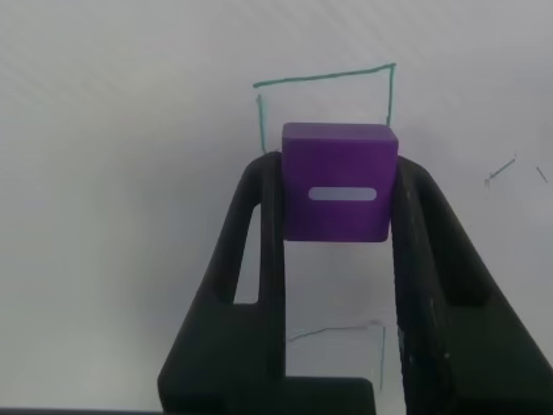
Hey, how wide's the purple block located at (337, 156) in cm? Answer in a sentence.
The physical width of the purple block located at (337, 156) comes out to 2.8 centimetres.
